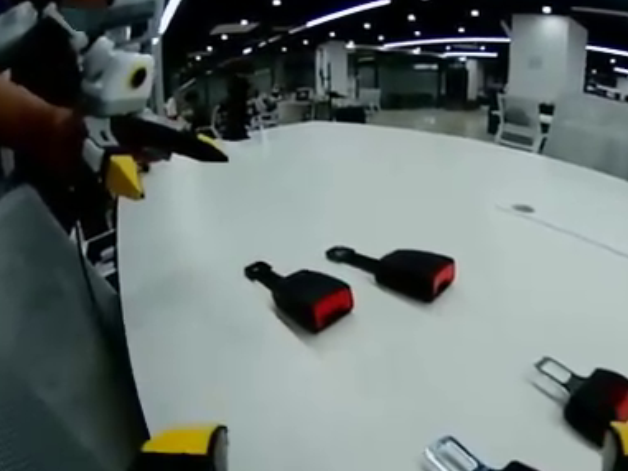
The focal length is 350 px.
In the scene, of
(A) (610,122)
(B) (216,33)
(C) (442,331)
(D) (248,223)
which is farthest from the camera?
(B) (216,33)

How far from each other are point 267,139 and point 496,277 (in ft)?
3.938

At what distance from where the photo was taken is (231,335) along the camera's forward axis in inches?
11.94

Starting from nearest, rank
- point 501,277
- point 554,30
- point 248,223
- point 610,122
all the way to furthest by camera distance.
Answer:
point 501,277 < point 248,223 < point 610,122 < point 554,30

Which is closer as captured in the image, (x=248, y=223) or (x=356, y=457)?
(x=356, y=457)

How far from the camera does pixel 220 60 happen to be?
6094 millimetres

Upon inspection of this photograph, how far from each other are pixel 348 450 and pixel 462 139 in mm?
1248

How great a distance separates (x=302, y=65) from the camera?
6.253 m

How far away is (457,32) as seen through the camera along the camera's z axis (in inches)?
211.03

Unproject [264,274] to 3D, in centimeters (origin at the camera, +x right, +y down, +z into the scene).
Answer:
(-5.7, 4.2, 39.1)

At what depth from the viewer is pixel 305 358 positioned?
26.7 centimetres

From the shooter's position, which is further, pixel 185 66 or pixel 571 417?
pixel 185 66

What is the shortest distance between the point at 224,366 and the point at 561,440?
0.259 metres

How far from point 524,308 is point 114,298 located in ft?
1.549

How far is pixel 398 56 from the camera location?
5840 mm

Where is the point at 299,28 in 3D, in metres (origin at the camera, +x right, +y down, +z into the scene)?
(-0.515, -4.002, 5.932)

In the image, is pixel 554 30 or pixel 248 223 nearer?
pixel 248 223

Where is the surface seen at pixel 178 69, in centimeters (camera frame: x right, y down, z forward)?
(-272.8, -314.6, 577.9)

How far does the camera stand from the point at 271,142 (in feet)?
4.249

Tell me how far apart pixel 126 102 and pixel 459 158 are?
2.689 ft

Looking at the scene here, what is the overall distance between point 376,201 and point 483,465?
477 mm

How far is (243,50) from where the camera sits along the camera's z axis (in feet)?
20.017

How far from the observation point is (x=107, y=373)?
0.898 ft
